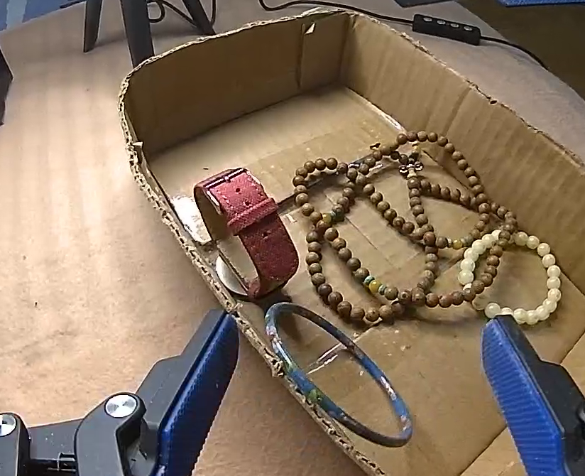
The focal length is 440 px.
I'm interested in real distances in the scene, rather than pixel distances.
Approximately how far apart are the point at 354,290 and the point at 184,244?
0.301 ft

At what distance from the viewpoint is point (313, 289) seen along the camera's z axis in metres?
0.211

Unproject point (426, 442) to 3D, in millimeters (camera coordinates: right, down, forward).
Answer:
(54, 88, 165)

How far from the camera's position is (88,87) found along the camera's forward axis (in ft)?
1.027

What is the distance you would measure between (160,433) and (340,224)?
17.4 cm

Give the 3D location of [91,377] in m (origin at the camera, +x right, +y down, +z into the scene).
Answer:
(-0.096, 0.066, 0.184)

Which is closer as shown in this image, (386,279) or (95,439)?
(95,439)

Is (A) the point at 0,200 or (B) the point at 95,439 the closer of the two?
(B) the point at 95,439

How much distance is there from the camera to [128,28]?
273 millimetres

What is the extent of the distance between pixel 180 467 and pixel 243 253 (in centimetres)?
14.8

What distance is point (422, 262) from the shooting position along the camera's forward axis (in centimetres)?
22.2

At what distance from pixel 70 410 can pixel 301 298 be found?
0.125 m

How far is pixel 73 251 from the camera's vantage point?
0.733ft

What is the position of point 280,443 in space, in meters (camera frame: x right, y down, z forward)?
(-0.007, 0.087, 0.171)

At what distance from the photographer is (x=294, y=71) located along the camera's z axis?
0.283 m

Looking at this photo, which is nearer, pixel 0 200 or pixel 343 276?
pixel 343 276

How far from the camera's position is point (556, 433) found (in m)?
0.064

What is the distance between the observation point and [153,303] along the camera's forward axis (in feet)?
0.682

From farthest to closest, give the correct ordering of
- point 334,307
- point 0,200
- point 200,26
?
1. point 200,26
2. point 0,200
3. point 334,307

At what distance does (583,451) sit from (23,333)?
0.768ft

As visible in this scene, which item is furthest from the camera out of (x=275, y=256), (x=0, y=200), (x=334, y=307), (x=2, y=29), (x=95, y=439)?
(x=2, y=29)

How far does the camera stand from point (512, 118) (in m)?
0.211

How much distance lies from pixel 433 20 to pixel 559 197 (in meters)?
0.261
